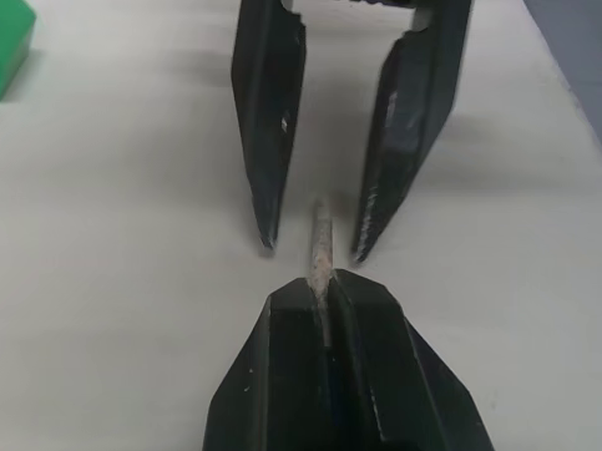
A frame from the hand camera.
Q1. Please tell me the depth of the point at (148, 354) as seen from the camera. In cm, please.
A1. 10.5 cm

Q2. I'm checking: the point at (380, 156) further than 7 cm from the camera? Return a boolean.
A2. true

Q3. Estimate the distance that separates the point at (380, 156) and the point at (106, 404). In cm, please.
A3. 7.9 cm

Q4. What distance separates the point at (443, 94) from the camera (cm)?
A4. 11.0 cm

Q5. Give the depth of the point at (35, 40) relative to the camera. In cm, please.
A5. 18.6 cm

Q6. In terms of distance from the camera, does the point at (106, 404) exceed the point at (49, 97)? Return a boolean.
A6. false

Q7. Kindly provide the distance between the point at (35, 40) and the point at (221, 283). In cm, please.
A7. 13.7 cm

